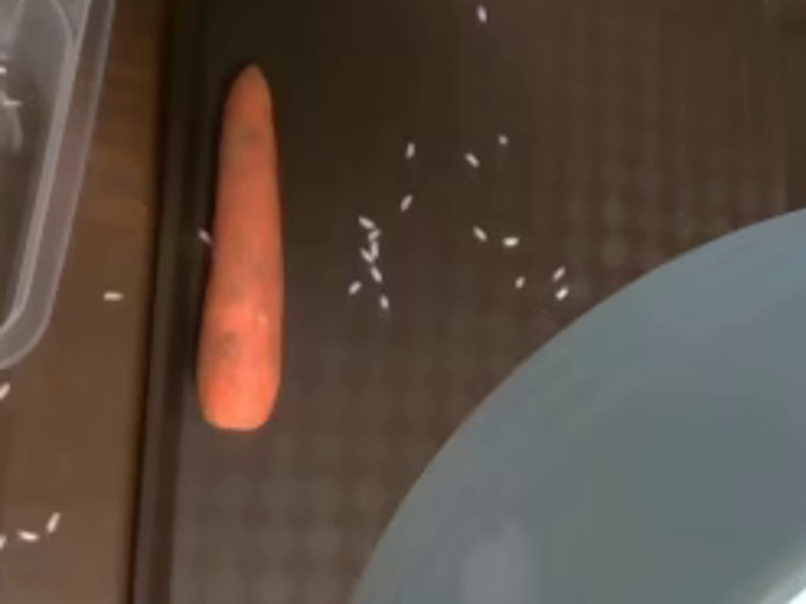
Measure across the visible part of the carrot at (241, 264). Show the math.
Real span ≈ 13.5 cm
Edges: (241, 70), (241, 429)
Apparent span = 429 - 70 = 359 px
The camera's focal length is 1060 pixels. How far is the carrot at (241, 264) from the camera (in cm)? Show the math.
Depth = focal length × real span / apparent span = 1060 × 13.5 / 359 = 39.9 cm
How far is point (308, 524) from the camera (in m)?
0.388
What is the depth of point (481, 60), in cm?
44.2
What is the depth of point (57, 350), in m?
0.371
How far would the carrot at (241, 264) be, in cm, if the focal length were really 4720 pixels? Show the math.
Depth = focal length × real span / apparent span = 4720 × 13.5 / 359 = 177.5 cm
